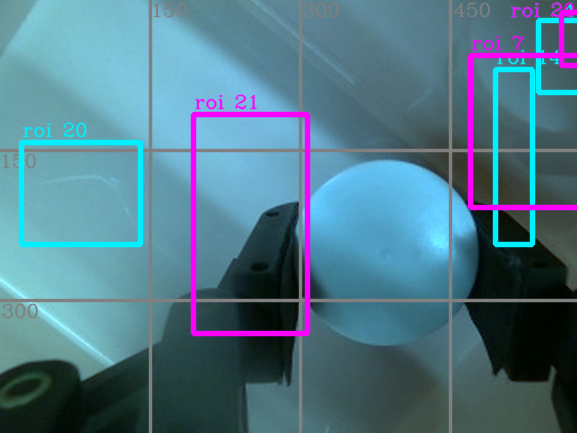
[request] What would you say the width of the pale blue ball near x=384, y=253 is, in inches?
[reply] I'd estimate 1.6 inches.
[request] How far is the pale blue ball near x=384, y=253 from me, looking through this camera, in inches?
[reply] 3.3 inches, roughly.
